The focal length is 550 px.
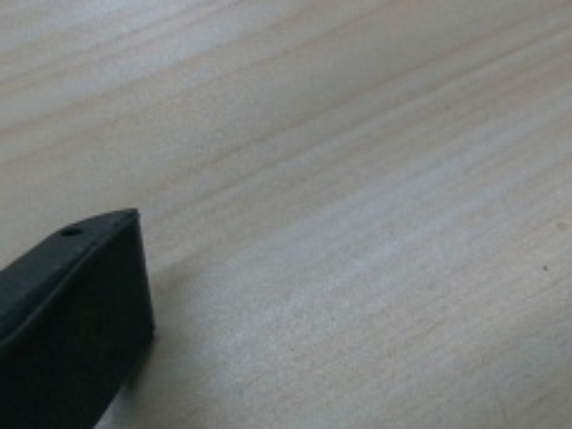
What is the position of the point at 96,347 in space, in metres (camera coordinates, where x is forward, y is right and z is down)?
(0.083, -0.026, 0.019)

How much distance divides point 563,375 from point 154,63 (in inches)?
5.32

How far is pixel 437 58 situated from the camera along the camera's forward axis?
150 millimetres

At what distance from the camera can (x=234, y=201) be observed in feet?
0.459

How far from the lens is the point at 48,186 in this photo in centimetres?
14.9

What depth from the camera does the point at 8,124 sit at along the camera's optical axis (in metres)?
0.160

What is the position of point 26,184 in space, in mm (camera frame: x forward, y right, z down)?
(151, -66, -8)

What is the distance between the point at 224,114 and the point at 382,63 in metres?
0.047

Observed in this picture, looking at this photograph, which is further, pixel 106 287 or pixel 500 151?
pixel 500 151

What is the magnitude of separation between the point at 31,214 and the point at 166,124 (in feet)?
0.131

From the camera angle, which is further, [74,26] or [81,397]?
[74,26]

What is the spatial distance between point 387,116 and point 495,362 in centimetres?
6.8

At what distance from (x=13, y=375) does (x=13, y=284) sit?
12mm

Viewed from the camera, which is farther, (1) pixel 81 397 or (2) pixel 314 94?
(2) pixel 314 94

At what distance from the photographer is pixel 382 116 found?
14.4 centimetres

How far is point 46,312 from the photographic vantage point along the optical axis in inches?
2.81

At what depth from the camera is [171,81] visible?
15.9 centimetres

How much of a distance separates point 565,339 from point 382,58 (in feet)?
0.293

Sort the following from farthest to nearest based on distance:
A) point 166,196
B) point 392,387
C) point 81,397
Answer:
point 166,196, point 392,387, point 81,397

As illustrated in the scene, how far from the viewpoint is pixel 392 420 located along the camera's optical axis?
0.113 meters

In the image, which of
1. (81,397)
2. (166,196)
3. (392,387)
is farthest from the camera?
(166,196)

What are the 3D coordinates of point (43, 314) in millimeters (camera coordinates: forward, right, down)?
(71, -29, 12)

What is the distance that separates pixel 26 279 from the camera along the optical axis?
74 mm
